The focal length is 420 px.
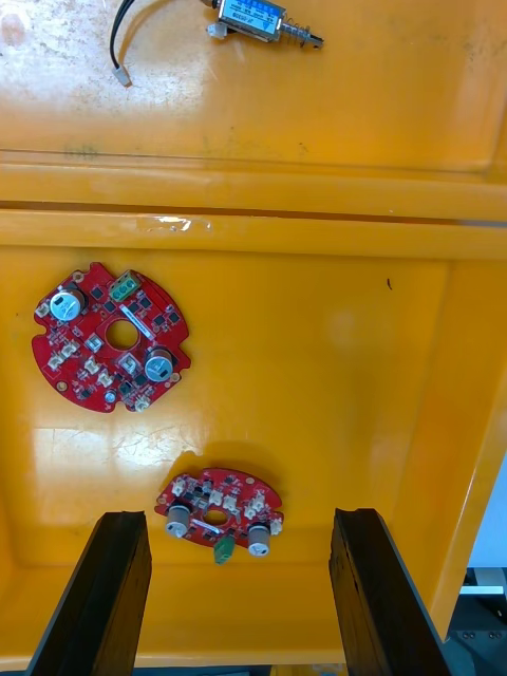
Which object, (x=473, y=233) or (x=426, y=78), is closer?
(x=473, y=233)

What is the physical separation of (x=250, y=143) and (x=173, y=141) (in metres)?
0.042

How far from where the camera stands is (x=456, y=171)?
232 millimetres

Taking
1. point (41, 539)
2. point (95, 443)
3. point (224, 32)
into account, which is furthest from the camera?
point (41, 539)

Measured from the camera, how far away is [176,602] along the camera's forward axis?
0.314 metres

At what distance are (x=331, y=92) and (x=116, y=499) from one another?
0.302 m

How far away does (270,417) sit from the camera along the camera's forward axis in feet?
0.940

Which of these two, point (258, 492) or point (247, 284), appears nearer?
point (247, 284)

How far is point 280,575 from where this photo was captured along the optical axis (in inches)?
13.04

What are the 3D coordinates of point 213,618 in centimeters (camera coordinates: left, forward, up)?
(2.2, 30.4, -21.5)

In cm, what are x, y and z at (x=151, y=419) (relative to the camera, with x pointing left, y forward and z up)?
(6.3, 28.4, -6.3)

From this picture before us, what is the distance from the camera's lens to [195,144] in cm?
22.3

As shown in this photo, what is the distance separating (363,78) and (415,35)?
0.103ft

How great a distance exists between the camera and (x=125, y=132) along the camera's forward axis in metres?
0.220

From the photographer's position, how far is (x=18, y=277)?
0.802 ft

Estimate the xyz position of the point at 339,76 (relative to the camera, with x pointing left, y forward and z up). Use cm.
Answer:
(-5.0, 21.4, 13.1)

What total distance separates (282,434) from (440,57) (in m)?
0.241

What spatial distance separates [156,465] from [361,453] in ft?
0.486

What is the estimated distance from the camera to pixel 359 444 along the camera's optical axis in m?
0.297

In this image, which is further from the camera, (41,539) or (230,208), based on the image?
(41,539)

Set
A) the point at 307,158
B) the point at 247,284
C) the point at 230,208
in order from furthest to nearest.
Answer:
the point at 247,284 → the point at 307,158 → the point at 230,208

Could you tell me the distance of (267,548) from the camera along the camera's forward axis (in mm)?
302

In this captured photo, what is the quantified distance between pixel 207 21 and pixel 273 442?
0.252 metres
